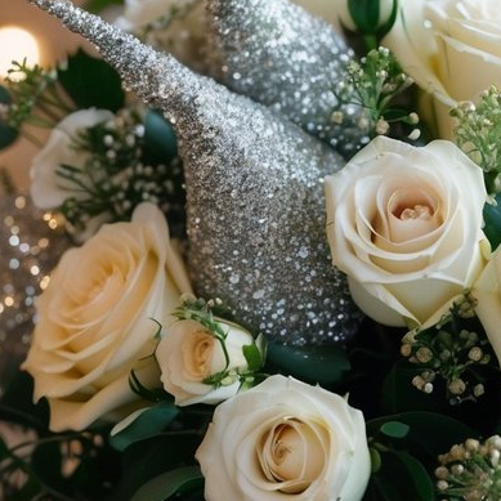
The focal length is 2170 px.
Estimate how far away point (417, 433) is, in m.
0.702
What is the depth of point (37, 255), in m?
0.797
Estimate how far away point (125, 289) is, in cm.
71.2
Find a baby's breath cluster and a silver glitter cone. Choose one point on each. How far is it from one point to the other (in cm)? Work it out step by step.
Baby's breath cluster: pixel (120, 174), depth ≈ 77.2 cm
Silver glitter cone: pixel (240, 191), depth ≈ 69.6 cm
Gap across the image ≈ 5.1 cm
Depth gap = 77.2 − 69.6 = 7.6 cm
Distance = √(gap across the image² + depth gap²) = √(5.1² + 7.6²) = 9.2 cm
